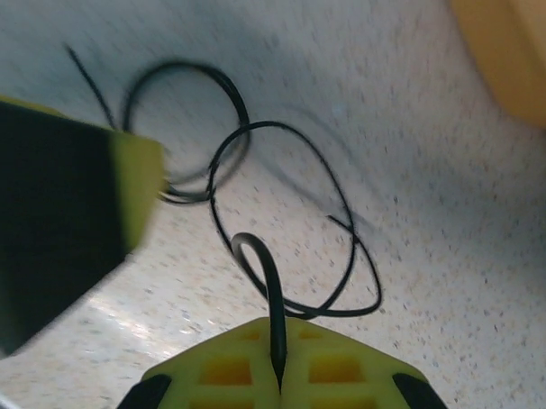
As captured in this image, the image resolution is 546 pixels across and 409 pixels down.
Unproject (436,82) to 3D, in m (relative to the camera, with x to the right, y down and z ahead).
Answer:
(0.113, -0.084, 0.241)

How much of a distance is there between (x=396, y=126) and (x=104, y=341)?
241 millimetres

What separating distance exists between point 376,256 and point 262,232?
0.077 m

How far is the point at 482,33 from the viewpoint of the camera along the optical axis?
0.214 meters

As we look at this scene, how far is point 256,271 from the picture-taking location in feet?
0.762

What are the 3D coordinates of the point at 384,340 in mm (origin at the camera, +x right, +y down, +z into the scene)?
(74, 90, 232)

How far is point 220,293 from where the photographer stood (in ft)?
0.760

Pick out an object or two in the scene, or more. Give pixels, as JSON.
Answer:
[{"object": "black cable", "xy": [276, 301]}]

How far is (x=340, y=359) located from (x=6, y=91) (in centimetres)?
27.7

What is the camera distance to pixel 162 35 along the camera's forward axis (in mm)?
240

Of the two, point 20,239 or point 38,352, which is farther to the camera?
point 38,352

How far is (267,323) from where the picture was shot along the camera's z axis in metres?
0.083

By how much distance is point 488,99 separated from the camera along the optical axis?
0.240 meters

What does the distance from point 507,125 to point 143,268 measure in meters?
0.265

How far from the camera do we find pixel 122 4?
24.1 centimetres

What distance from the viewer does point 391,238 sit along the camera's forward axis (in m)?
0.235

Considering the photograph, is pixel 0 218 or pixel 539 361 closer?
pixel 0 218

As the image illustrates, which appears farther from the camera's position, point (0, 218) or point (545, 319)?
point (545, 319)
